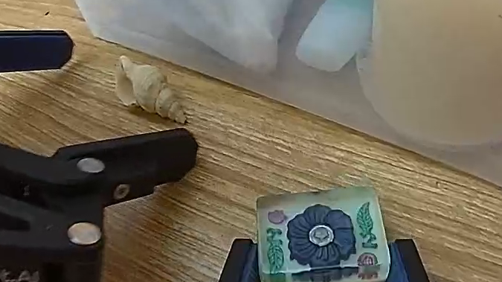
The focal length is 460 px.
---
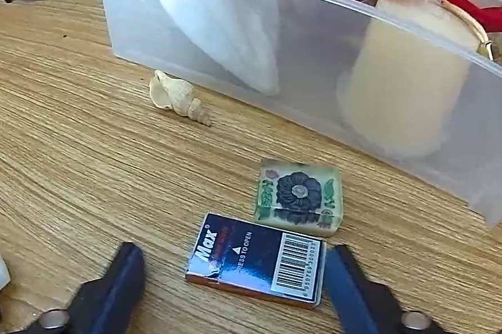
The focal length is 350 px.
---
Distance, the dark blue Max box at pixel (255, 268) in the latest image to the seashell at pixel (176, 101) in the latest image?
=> 0.093 m
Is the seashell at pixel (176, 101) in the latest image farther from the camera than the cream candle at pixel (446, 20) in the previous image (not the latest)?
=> yes
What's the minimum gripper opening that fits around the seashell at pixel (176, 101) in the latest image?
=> 0.018 m
